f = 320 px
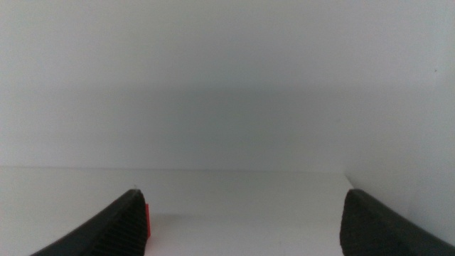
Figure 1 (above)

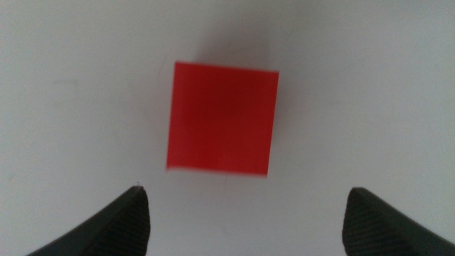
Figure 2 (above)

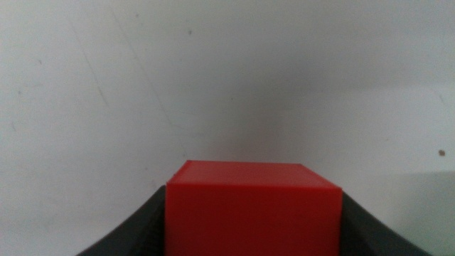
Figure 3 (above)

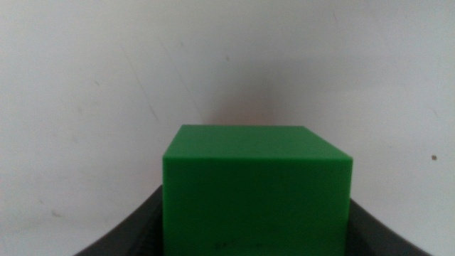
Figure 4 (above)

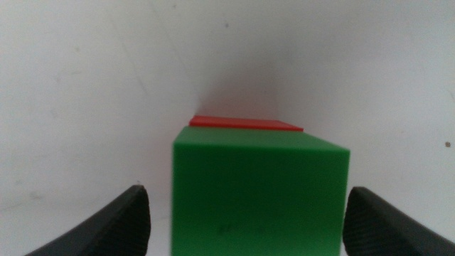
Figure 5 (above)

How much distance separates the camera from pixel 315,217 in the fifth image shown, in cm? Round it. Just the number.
10
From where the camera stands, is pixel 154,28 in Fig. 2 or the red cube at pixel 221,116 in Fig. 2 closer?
red cube at pixel 221,116 in Fig. 2
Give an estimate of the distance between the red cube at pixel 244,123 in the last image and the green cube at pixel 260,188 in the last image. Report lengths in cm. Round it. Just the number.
7
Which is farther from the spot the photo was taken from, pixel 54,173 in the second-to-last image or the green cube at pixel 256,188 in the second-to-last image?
pixel 54,173 in the second-to-last image
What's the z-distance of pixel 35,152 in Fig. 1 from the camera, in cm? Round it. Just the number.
66
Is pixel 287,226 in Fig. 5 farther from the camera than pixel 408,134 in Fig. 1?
No.
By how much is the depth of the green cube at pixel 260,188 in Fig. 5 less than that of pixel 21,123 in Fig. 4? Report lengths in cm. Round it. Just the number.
10
